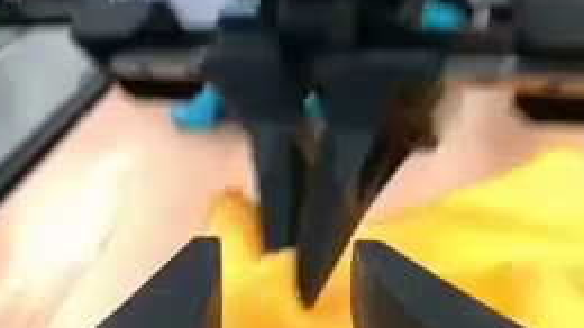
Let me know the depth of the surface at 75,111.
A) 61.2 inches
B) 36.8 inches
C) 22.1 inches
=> C
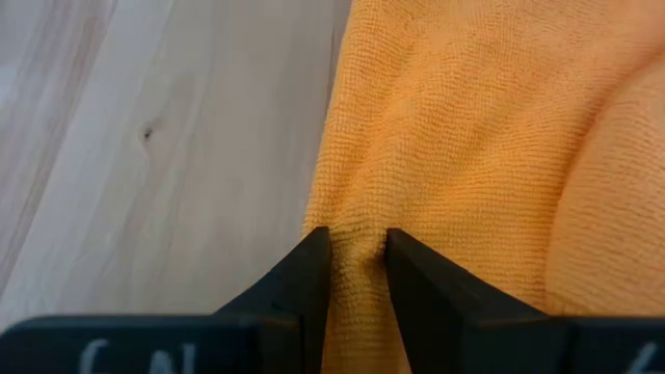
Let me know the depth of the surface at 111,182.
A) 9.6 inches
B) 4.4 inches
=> B
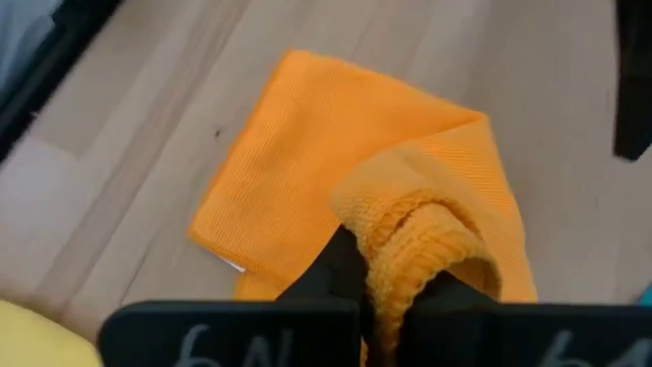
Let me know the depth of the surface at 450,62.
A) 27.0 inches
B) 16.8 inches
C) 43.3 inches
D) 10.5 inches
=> D
